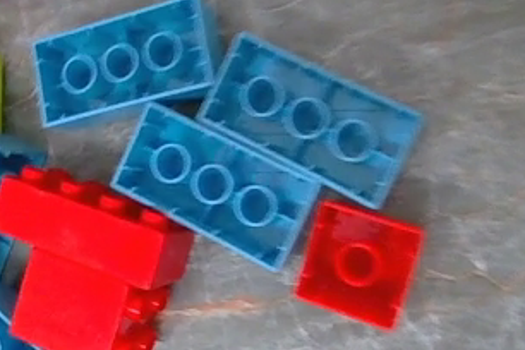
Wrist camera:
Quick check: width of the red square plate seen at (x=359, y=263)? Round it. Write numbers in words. Three centimetres
